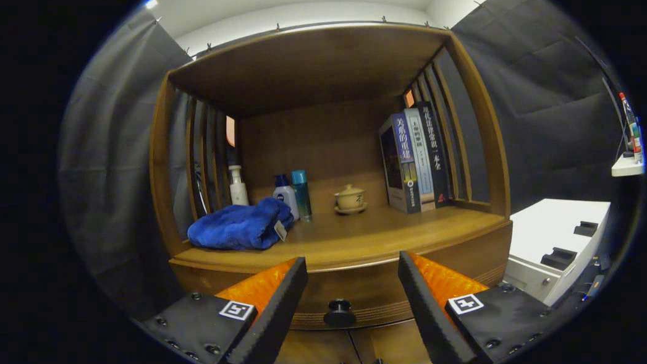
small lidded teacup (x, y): <350, 198>
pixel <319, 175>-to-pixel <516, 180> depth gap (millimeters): 140
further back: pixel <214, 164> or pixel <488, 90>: pixel <488, 90>
